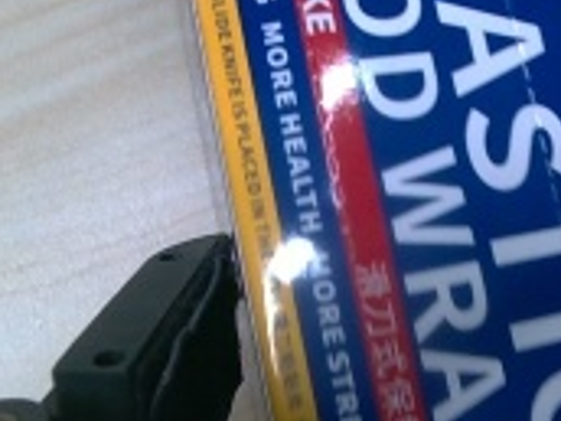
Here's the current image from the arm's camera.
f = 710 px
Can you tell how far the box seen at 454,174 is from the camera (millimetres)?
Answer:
About 85 millimetres
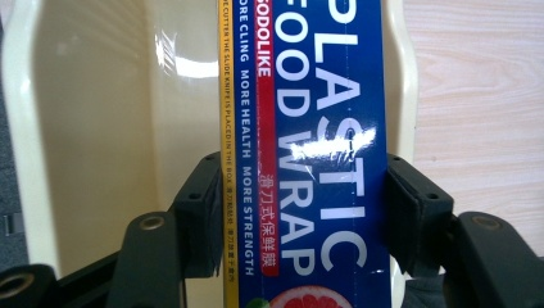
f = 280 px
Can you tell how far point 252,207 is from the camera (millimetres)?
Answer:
About 84 millimetres
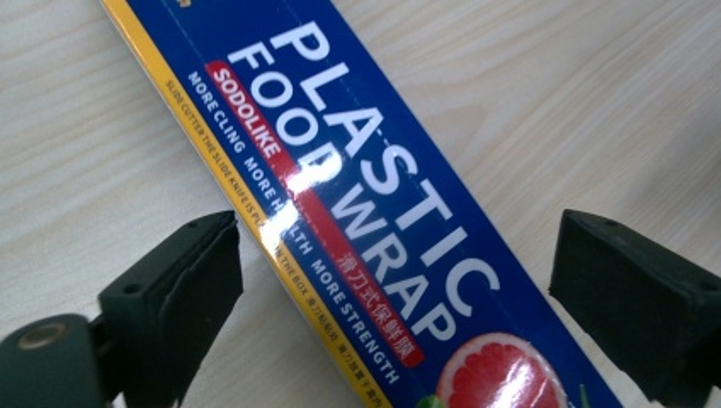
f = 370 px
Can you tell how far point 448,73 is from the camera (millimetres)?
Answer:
About 166 millimetres
